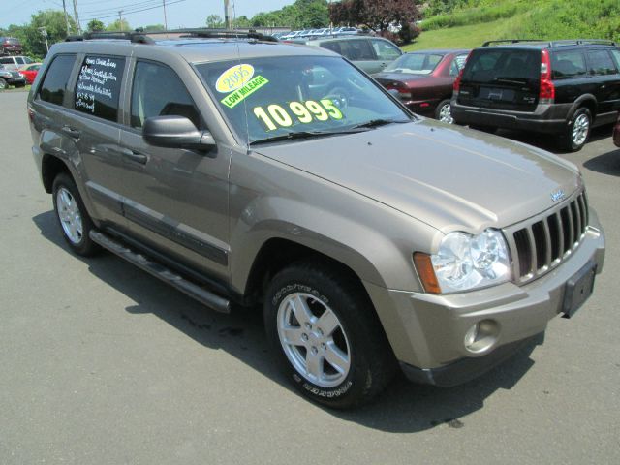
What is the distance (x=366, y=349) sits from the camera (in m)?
2.68

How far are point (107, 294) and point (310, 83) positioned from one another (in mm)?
2273

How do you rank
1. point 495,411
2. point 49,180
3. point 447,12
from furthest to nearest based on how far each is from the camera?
1. point 447,12
2. point 49,180
3. point 495,411

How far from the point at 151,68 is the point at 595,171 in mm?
6480

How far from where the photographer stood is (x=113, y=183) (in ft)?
13.7

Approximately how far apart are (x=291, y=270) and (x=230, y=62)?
1509mm

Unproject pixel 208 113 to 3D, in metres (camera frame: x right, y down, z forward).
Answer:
(-0.59, -0.69, 3.31)

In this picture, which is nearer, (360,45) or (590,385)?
(590,385)

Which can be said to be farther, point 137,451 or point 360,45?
point 360,45

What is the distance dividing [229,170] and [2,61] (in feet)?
163

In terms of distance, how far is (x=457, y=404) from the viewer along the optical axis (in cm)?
302

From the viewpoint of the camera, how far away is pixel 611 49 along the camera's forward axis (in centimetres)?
991

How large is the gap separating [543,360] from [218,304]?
196cm

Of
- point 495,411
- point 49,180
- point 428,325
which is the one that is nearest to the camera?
point 428,325

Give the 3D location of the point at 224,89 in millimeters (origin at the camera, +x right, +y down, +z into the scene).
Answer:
(-520, -867, 3434)

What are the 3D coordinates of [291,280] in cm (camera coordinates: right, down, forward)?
(-10, 25, 293)

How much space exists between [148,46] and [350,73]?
1.49 m

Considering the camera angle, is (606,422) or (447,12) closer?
(606,422)

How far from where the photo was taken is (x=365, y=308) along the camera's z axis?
106 inches

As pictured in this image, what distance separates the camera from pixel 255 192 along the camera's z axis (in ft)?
9.91

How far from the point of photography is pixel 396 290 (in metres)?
2.46

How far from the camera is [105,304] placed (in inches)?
168

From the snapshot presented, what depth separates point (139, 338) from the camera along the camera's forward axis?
377 cm
